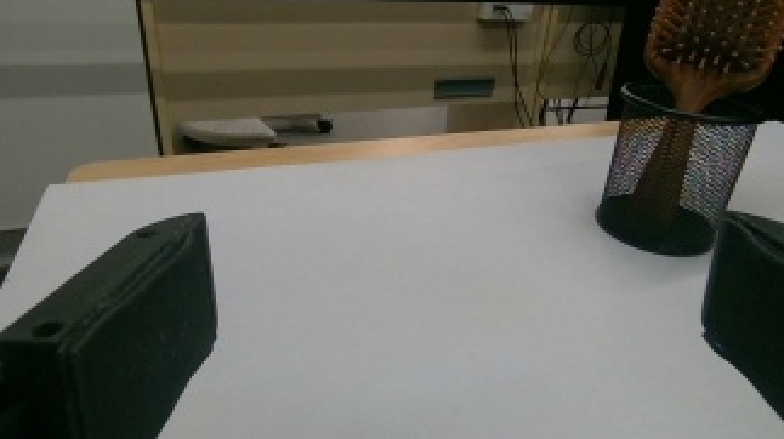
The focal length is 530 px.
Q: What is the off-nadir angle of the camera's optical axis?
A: 62°.
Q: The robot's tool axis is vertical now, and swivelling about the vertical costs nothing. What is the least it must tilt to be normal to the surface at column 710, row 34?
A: 71°.
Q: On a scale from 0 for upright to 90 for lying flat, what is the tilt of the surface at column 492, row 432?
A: 90°.
